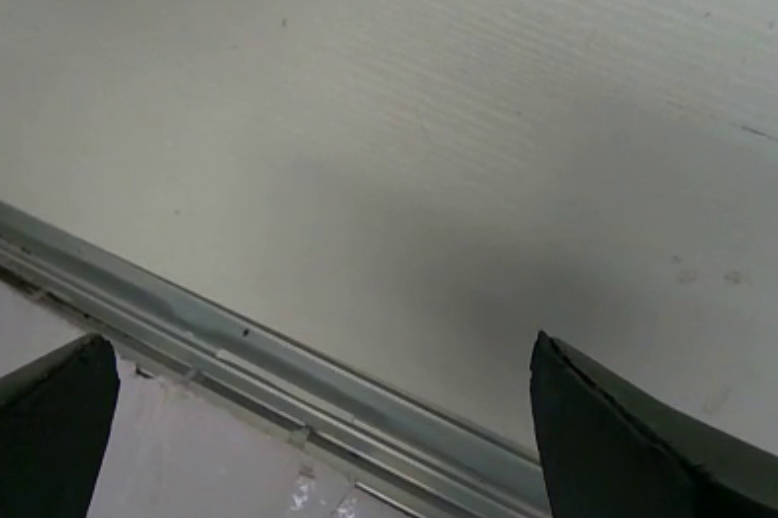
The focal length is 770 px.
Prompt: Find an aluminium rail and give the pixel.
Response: (x=217, y=353)

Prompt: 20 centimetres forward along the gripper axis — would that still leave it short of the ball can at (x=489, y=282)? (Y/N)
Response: No ball can in this image

